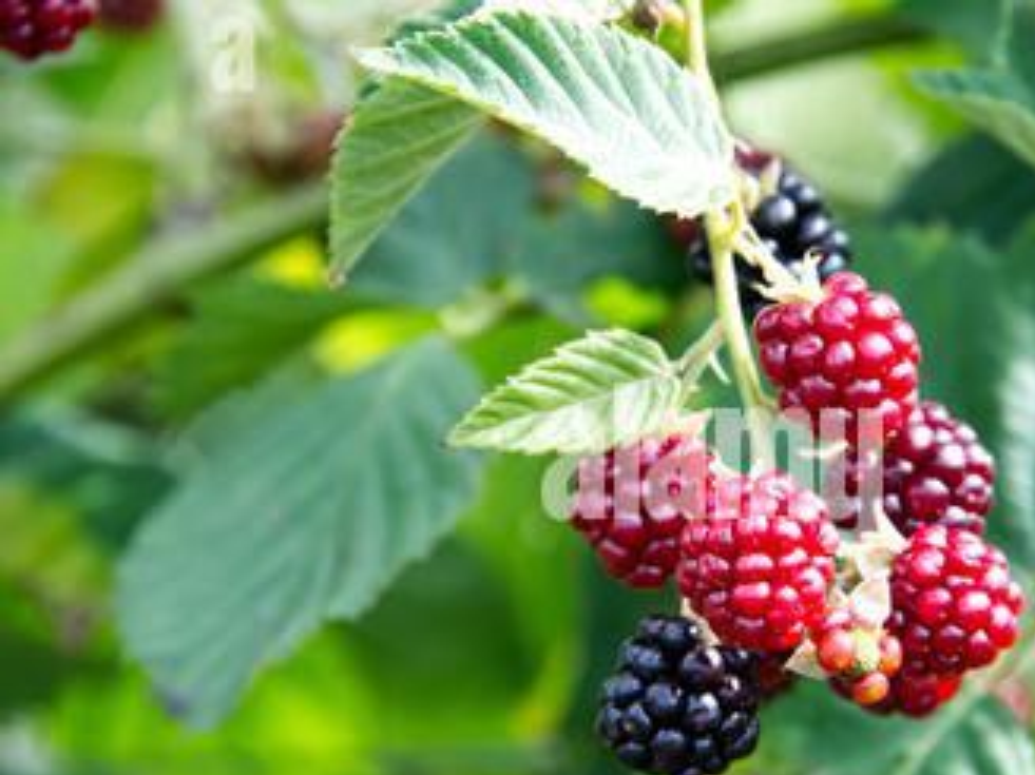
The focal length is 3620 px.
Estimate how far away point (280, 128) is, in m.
0.686
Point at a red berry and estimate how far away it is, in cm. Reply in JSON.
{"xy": [761, 561], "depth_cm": 39.4}
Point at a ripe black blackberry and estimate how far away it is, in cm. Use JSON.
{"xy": [678, 703], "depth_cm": 41.4}
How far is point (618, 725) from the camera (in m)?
0.421
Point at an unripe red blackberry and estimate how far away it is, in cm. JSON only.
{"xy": [843, 362], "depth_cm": 40.3}
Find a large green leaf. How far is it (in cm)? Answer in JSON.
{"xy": [292, 523], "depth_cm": 54.9}
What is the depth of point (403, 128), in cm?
41.2
